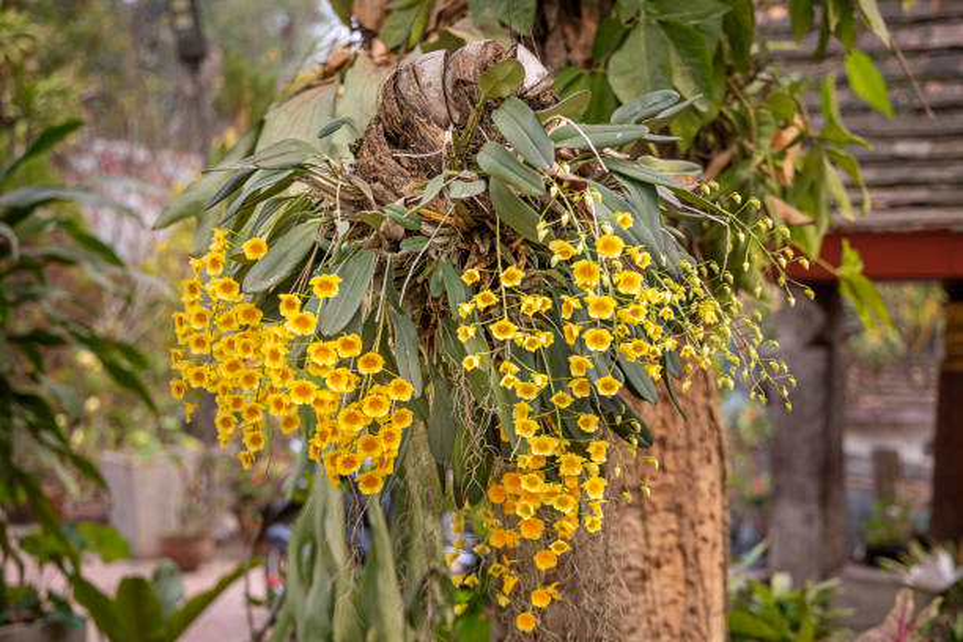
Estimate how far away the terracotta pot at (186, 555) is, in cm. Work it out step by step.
Endpoints: (159, 551), (214, 551)
True size ~ 38.9 cm
Apparent size = 214 - 159 = 55 px
Focal length ~ 860 px
Depth = focal length * true size / apparent size = 860 * 38.9 / 55 = 608.3 cm
